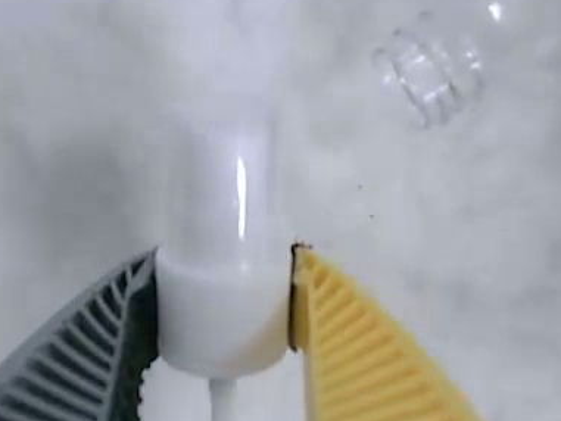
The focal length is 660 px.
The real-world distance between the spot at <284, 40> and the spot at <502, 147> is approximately 5.7 cm.
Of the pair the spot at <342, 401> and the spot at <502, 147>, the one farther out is the spot at <502, 147>.
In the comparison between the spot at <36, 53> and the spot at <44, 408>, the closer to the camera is the spot at <44, 408>.
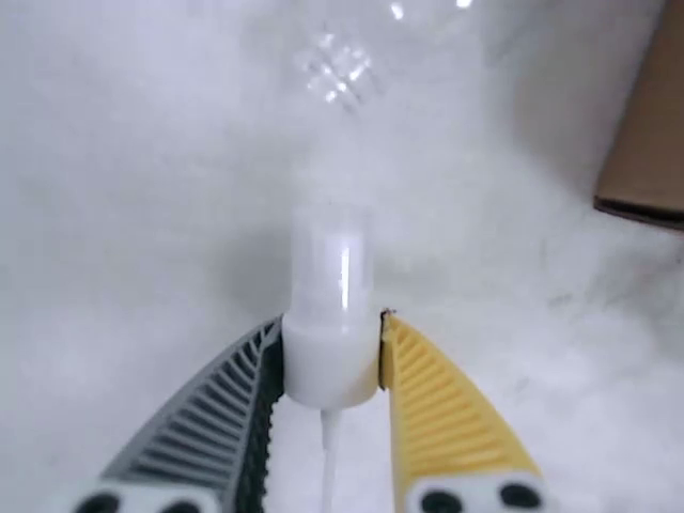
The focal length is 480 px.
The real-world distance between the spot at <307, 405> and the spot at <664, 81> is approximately 12.8 cm.
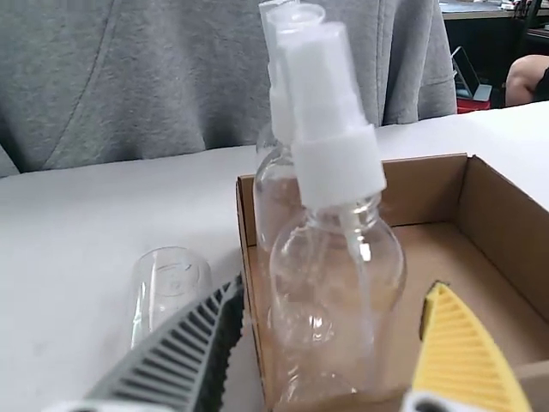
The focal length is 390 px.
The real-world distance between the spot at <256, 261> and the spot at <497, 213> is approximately 14.9 cm.
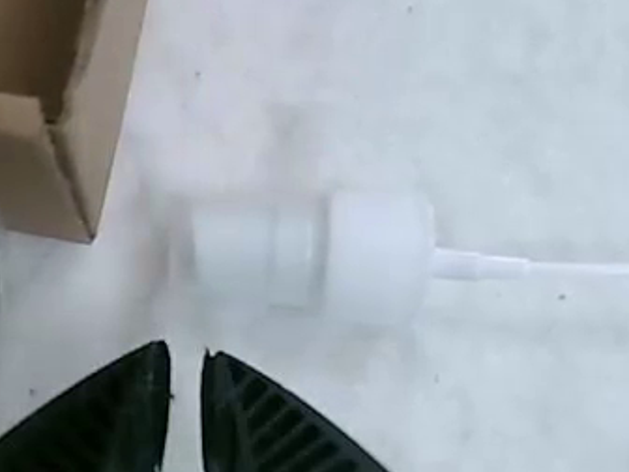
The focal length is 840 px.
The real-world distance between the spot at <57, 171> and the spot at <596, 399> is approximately 10.5 cm.
